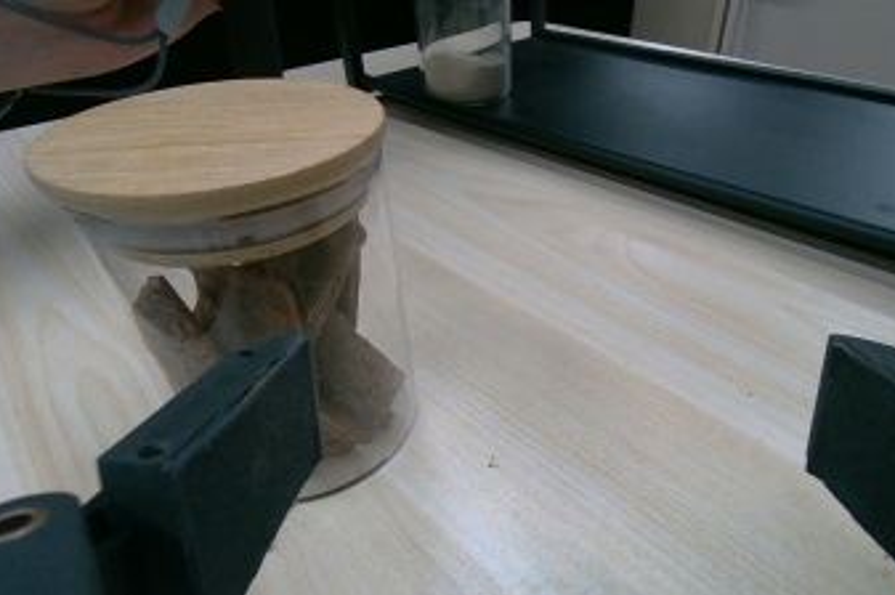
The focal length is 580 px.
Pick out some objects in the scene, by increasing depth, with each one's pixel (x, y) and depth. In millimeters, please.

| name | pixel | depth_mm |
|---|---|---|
| glass jar | [227, 216] | 97 |
| glass jar | [463, 46] | 343 |

